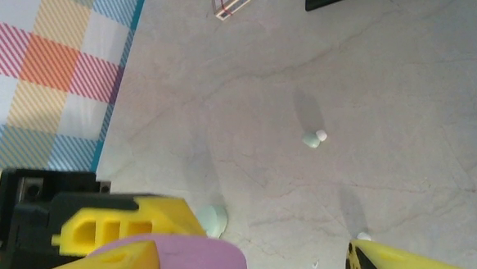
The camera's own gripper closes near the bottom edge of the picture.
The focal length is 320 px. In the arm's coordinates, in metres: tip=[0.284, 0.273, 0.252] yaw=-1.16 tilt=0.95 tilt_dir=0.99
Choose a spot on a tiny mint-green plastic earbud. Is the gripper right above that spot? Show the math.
Tiny mint-green plastic earbud: at (314, 138)
Where the gripper would land: (422, 238)
Error right in the image ≈ -0.088 m
Error up in the image ≈ 0.103 m
Image right, in the arm's axes = (cos(yaw), sin(yaw)) = (cos(-1.16), sin(-1.16)) = (0.399, -0.917)
Image up, in the arm's axes = (-sin(yaw), cos(yaw)) = (0.917, 0.399)
Move = error right × image right + error up × image up = -0.088 × (0.399, -0.917) + 0.103 × (0.917, 0.399) = (0.059, 0.122) m
Goal = tip + move = (0.284, 0.273) + (0.059, 0.122) = (0.343, 0.395) m
Length of the move = √(0.059² + 0.122²) = 0.136 m
Lined up (within 0.02 m)? 0.136 ≥ 0.02, so no
